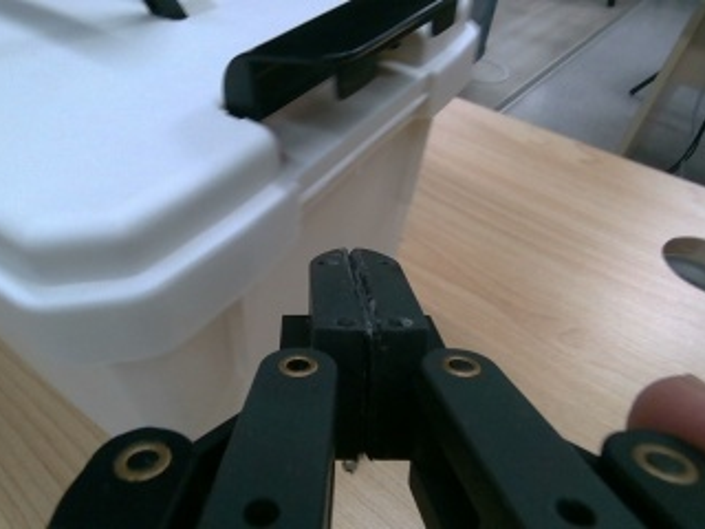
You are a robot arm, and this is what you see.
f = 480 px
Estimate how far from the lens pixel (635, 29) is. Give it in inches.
95.4in
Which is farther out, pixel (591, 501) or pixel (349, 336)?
pixel (349, 336)
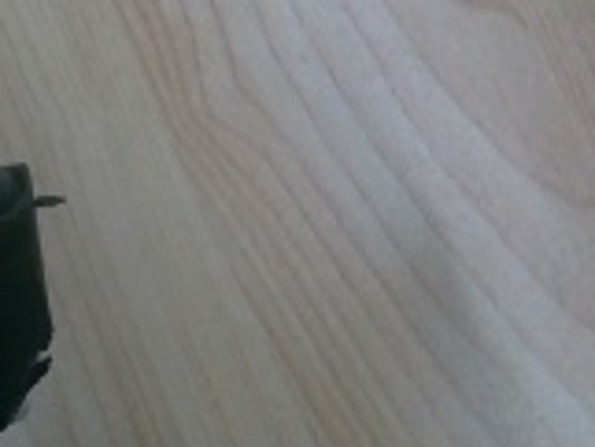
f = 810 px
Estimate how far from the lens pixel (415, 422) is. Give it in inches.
7.0in
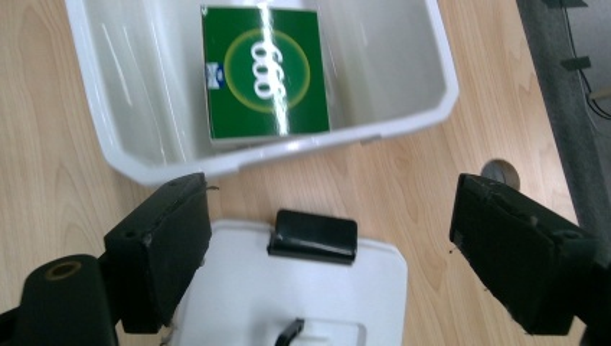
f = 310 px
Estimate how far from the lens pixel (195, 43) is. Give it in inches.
10.6in
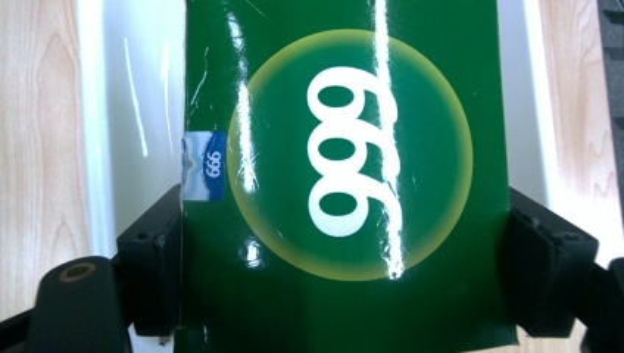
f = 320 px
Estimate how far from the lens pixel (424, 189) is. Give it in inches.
3.0in
